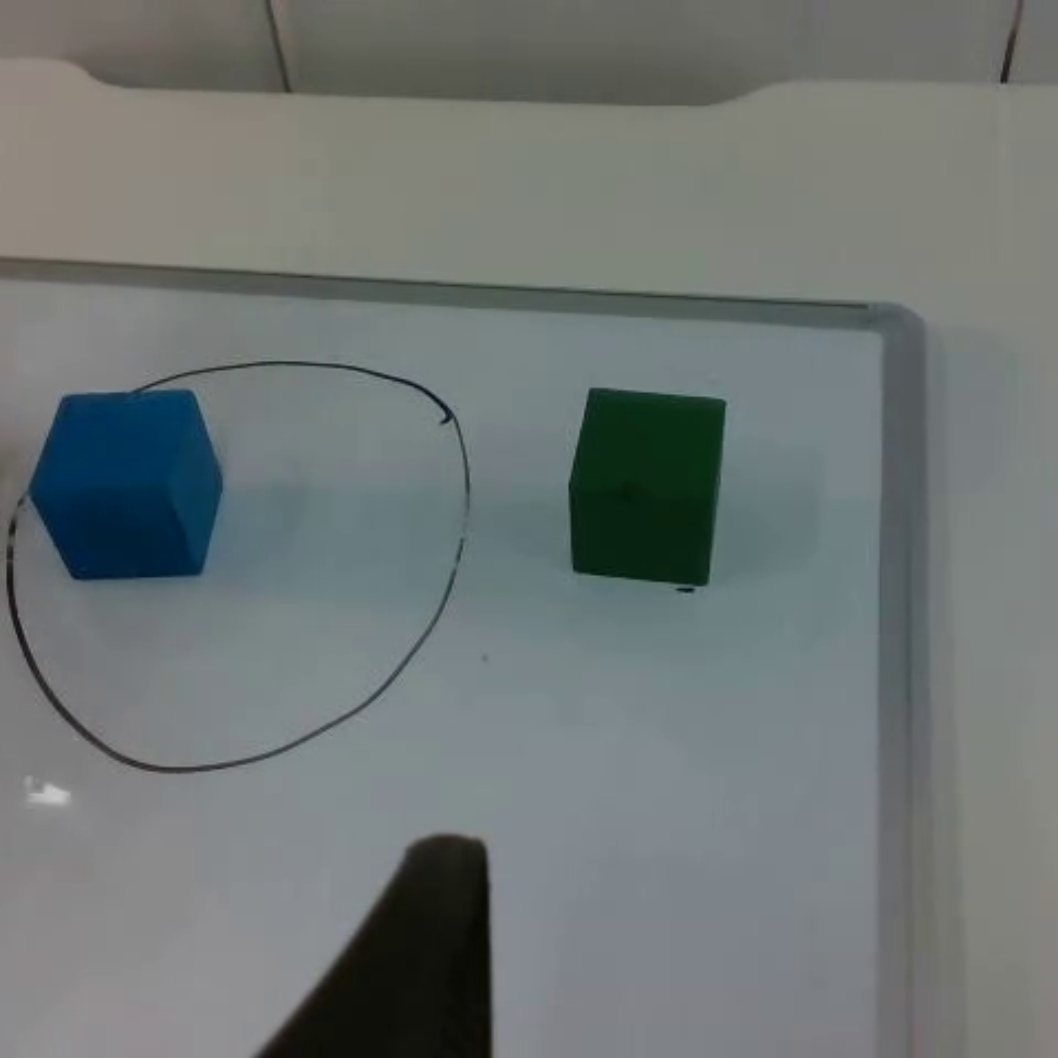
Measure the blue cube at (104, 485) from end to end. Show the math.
True size ≈ 7.5 cm
Edge pixels: (29, 488), (221, 481)
Apparent size = √((221 - 29)² + (488 - 481)²) = 192 px
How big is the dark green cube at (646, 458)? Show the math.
True size ≈ 6.7 cm
Edge pixels: (634, 579), (654, 392)
Apparent size = √((654 - 634)² + (579 - 392)²) = 188 px
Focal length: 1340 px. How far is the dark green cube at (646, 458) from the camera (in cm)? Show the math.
Depth = focal length × true size / apparent size = 1340 × 6.7 / 188 = 47.8 cm
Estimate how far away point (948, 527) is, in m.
0.499
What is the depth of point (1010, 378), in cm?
55.1
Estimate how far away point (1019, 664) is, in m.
0.456
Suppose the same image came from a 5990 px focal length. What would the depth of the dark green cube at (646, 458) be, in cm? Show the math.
Depth = focal length × true size / apparent size = 5990 × 6.7 / 188 = 213.5 cm
